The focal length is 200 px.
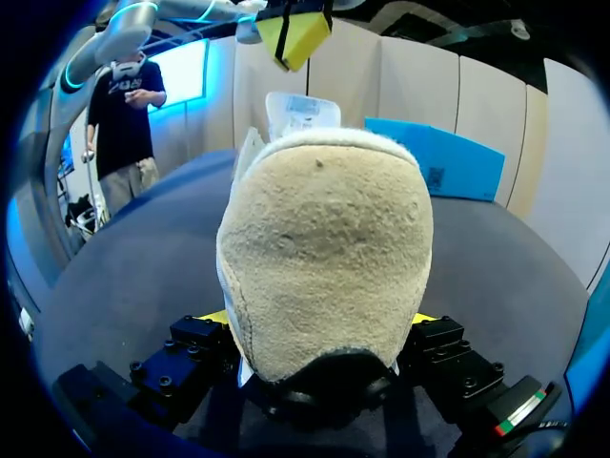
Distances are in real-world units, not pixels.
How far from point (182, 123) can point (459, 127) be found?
8.856 feet

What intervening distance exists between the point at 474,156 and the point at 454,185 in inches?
3.58

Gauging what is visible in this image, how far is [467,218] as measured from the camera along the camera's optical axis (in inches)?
11.45

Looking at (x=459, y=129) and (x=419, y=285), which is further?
(x=459, y=129)

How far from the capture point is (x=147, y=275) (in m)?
0.148

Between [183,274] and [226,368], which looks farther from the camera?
[183,274]

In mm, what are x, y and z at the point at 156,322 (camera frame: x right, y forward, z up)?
(-129, 110, -69)

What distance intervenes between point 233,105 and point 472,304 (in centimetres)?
209.5

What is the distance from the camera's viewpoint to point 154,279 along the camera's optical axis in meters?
0.146

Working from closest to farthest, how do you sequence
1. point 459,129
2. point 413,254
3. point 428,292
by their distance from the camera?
1. point 413,254
2. point 428,292
3. point 459,129

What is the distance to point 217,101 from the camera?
1.423 meters

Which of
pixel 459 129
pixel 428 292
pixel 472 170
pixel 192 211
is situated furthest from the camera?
pixel 459 129

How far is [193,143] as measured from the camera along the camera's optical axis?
1553 mm

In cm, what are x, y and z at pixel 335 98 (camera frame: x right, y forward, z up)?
(13.6, 135.9, 110.5)

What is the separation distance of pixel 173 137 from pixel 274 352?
2.196m

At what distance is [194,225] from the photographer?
23.3 centimetres

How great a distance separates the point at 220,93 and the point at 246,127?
0.482 meters

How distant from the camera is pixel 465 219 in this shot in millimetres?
286

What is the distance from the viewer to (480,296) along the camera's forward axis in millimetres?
145

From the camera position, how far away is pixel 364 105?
4.859 ft

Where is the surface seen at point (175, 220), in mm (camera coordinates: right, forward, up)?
(-211, 243, 21)

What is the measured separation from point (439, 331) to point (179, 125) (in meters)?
2.218
